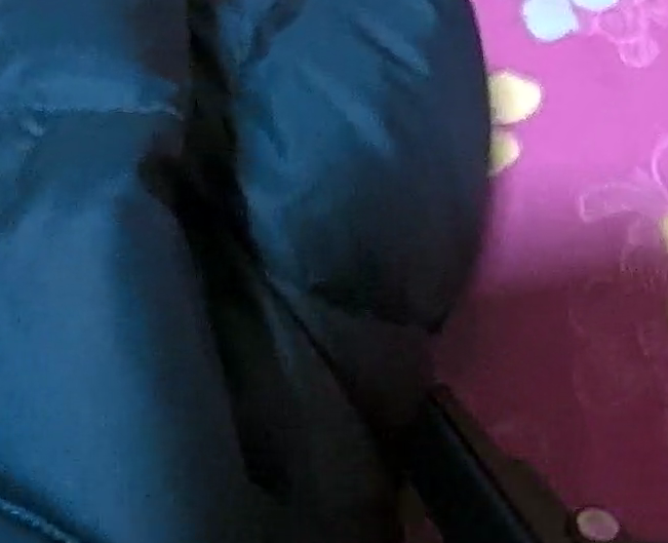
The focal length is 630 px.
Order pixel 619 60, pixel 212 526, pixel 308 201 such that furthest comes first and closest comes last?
pixel 619 60 → pixel 308 201 → pixel 212 526

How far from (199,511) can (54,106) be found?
0.194 feet

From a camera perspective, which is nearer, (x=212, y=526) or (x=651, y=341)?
(x=212, y=526)

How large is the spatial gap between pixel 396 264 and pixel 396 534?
0.165 ft

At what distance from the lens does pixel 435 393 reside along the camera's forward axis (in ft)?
0.357

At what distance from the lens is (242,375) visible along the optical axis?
0.285 ft

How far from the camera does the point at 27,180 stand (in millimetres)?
76

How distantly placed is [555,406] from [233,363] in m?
0.070

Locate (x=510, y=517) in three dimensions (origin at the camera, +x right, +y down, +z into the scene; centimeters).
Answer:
(2.7, 3.4, 8.1)

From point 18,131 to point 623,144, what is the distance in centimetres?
13.0

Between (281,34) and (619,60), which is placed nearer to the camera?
(281,34)

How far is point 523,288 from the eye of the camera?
132 millimetres

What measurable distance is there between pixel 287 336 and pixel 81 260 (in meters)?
0.033

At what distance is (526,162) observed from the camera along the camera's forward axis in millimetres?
143

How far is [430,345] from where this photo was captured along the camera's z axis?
0.132 m

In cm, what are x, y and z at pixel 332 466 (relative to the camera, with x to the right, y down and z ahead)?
(0.1, 2.9, 9.1)

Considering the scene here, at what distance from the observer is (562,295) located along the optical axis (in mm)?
129

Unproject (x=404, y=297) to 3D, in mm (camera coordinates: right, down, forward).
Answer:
(12, 4, 108)

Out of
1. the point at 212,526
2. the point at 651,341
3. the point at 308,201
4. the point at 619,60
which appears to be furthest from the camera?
the point at 619,60

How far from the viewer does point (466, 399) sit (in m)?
0.126

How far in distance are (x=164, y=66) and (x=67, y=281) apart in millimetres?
34

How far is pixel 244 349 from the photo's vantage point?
8.8 cm

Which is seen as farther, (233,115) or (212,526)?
(233,115)
